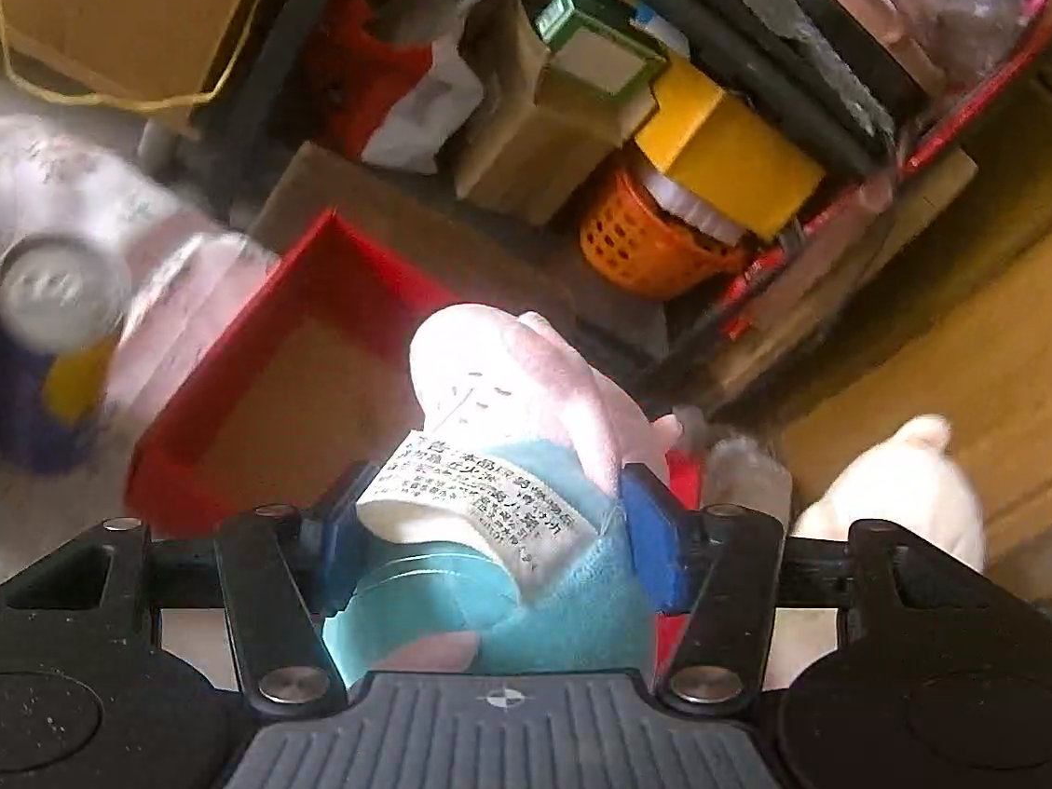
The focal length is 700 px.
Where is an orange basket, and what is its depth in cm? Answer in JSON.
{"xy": [633, 242], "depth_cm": 83.2}
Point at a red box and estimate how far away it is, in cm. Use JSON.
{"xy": [301, 394], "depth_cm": 37.8}
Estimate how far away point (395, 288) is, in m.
0.398
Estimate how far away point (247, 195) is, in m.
0.686
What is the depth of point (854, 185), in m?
0.632
